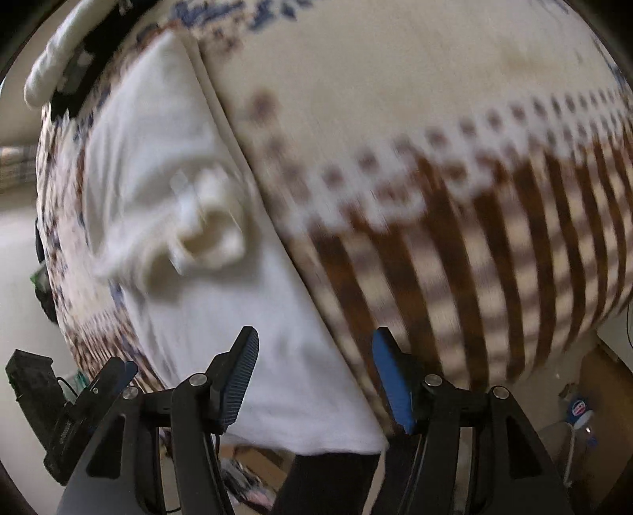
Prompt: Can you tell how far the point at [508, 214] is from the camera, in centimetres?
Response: It's 8.7 centimetres away.

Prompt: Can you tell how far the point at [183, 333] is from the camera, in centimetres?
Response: It's 16.3 centimetres away.

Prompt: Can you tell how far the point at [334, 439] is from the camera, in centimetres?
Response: It's 14.5 centimetres away.

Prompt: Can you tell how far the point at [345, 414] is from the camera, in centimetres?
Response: It's 13.7 centimetres away.

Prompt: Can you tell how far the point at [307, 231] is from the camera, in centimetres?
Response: It's 12.0 centimetres away.

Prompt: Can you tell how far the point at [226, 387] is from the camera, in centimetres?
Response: It's 7.2 centimetres away.

